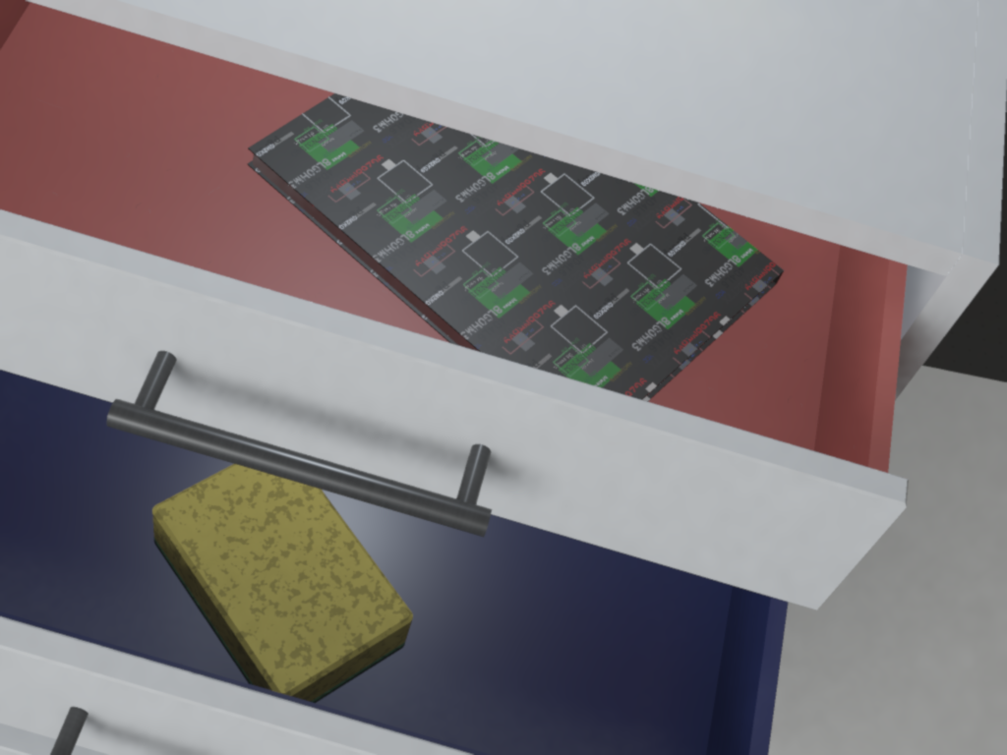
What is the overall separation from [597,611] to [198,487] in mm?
200

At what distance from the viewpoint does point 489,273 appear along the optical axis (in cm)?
65.1

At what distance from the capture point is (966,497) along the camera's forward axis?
1216 millimetres

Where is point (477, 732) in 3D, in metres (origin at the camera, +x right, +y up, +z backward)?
(-0.012, -0.162, -0.664)

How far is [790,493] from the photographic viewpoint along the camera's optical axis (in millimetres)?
537

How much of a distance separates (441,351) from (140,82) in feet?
0.85

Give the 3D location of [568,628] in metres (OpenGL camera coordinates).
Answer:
(0.031, -0.121, -0.700)

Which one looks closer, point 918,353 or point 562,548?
point 918,353

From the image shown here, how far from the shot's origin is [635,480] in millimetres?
554

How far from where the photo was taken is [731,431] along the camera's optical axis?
530 millimetres

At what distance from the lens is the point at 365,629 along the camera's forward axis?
2.115 ft

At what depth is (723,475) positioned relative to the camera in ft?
1.76

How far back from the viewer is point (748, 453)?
1.726 ft

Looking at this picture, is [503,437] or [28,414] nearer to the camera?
[503,437]

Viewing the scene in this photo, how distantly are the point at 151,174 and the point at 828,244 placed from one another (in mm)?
324

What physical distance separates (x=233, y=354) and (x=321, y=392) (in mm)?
36

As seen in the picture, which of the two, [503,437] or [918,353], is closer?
[503,437]
